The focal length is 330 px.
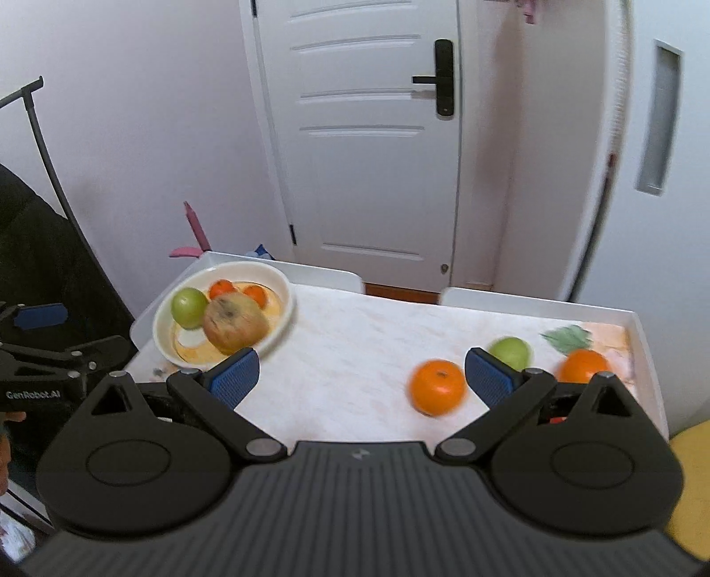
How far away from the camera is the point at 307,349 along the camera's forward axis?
1.290ft

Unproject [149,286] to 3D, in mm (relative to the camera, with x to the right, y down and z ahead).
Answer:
(-659, 42, 891)

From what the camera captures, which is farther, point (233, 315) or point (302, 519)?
point (233, 315)

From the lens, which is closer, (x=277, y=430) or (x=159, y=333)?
(x=277, y=430)

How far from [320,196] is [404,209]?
14.97 inches

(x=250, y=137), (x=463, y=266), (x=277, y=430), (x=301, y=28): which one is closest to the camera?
(x=277, y=430)

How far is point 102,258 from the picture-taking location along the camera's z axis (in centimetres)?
70.7

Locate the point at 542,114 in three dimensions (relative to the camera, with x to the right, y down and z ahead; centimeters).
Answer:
(39.3, -34.0, 57.1)

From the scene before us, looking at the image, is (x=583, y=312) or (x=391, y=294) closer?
(x=583, y=312)

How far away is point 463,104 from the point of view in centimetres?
100.9

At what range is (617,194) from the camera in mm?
322

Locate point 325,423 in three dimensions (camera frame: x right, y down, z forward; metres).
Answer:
(-0.035, 0.153, 0.311)

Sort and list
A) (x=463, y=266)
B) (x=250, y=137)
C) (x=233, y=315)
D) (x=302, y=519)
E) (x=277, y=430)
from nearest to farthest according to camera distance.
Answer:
(x=302, y=519) < (x=277, y=430) < (x=233, y=315) < (x=250, y=137) < (x=463, y=266)

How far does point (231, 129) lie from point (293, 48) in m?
0.40

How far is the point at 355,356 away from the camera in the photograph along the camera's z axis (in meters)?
0.38

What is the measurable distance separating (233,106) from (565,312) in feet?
4.19

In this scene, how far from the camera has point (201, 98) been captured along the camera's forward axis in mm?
945

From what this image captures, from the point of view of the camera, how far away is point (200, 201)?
1.07 meters

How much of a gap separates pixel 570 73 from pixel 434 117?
0.77 metres

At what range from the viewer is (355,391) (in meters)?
0.34

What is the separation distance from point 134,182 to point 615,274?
1136 mm

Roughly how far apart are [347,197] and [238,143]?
1.701ft

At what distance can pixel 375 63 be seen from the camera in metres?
1.01
